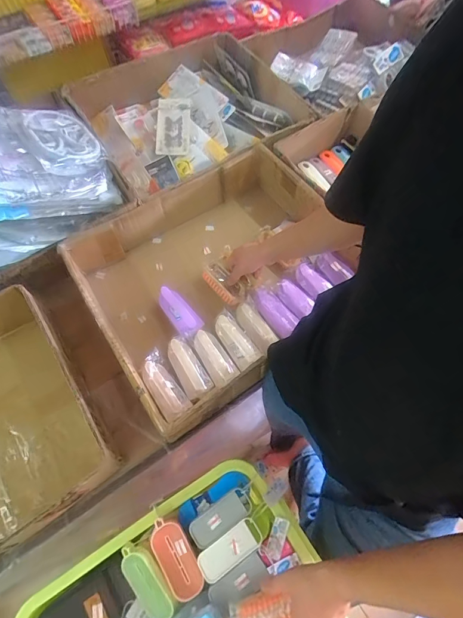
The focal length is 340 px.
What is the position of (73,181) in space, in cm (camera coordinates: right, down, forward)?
(-36.9, -29.5, 78.5)

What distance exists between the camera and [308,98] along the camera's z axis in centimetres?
109.4

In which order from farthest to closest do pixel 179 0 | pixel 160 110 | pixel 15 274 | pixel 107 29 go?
pixel 179 0 > pixel 107 29 > pixel 160 110 > pixel 15 274

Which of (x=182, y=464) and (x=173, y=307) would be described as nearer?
(x=173, y=307)

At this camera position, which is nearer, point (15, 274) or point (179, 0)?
point (15, 274)

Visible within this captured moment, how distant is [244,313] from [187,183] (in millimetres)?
371

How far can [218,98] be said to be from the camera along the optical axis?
1.03 metres

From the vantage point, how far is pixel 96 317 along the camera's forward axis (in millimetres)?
701

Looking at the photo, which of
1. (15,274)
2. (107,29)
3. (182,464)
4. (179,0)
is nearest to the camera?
(15,274)

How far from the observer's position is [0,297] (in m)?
0.71

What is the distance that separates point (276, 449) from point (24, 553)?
0.80m

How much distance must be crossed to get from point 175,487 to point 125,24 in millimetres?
2003

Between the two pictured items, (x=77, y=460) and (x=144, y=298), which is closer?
(x=77, y=460)

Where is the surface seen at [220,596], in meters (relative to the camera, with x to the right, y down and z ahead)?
(-0.019, 0.488, 0.575)

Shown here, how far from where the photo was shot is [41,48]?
4.905 ft

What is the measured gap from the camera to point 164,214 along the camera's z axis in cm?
89.8

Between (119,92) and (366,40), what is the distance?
86.1cm

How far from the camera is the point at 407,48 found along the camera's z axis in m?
1.07

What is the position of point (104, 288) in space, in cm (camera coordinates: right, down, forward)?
(-34.4, -5.6, 91.6)

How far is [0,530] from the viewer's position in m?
0.63

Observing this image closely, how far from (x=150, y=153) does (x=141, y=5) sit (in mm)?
1212

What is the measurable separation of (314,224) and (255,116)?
0.56 metres

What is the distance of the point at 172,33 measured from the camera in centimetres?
186.1
